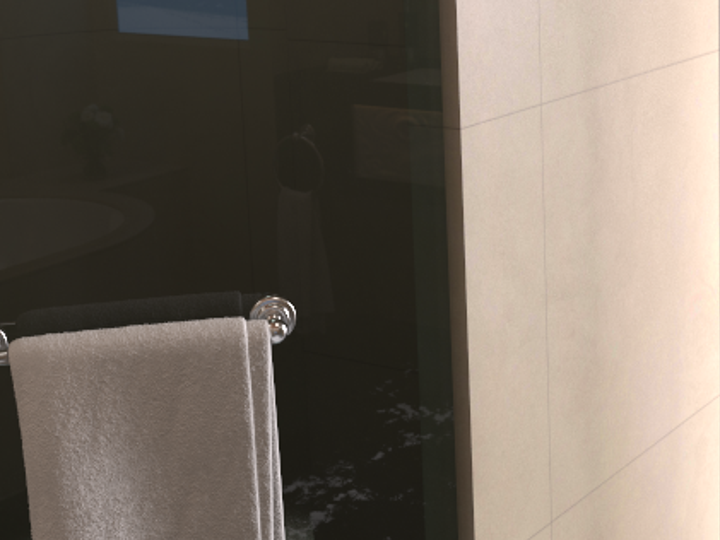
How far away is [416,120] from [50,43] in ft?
4.01

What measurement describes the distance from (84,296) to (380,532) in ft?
4.05

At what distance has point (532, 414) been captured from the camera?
221 centimetres

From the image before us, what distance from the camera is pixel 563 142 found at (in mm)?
2184

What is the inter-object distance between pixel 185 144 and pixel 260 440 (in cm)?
334

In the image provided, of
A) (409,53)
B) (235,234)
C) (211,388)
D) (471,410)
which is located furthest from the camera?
(235,234)

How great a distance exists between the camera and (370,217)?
5220mm

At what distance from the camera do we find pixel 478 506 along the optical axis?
212cm

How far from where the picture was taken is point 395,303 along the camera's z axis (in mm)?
5212

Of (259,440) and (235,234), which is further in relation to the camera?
(235,234)

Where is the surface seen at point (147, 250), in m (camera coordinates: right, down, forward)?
(-0.69, -0.07, 5.14)

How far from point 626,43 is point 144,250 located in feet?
10.1

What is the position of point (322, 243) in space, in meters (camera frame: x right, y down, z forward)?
(-0.12, -0.09, 5.20)

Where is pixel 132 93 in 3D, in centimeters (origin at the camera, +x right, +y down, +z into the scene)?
(-75, -59, 516)

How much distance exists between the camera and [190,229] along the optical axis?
5195mm

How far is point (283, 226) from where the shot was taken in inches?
207

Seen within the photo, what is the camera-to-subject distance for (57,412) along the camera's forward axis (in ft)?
6.23

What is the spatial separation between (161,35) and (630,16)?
10.3 feet

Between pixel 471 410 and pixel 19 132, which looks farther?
pixel 19 132

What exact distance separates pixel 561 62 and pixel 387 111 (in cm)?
311

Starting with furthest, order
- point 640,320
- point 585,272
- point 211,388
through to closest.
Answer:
point 640,320 > point 585,272 > point 211,388

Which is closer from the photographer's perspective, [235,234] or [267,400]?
[267,400]

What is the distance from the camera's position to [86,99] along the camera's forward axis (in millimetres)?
5099
